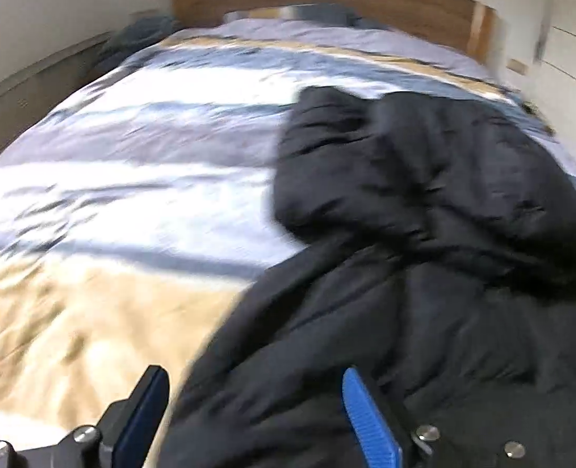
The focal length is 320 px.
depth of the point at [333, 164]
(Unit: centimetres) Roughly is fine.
30 cm
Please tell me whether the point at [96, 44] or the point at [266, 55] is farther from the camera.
The point at [96, 44]
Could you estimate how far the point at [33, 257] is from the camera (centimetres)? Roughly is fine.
29 cm
